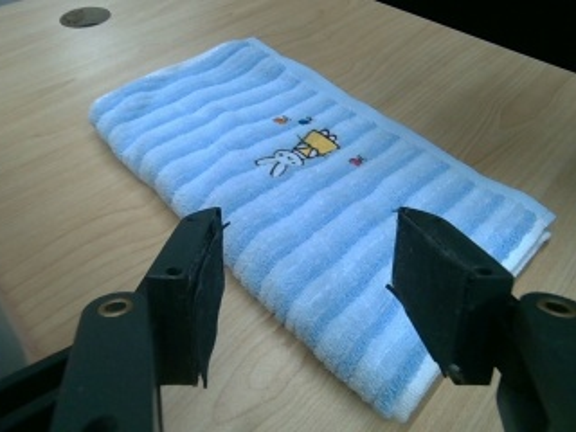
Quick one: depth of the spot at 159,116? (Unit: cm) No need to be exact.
26
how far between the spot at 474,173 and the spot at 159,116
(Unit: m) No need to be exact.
0.20
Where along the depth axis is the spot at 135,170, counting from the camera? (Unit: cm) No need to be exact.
23
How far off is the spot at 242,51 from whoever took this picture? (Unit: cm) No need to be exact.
30
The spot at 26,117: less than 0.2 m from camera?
No.
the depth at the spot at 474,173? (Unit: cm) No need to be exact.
24
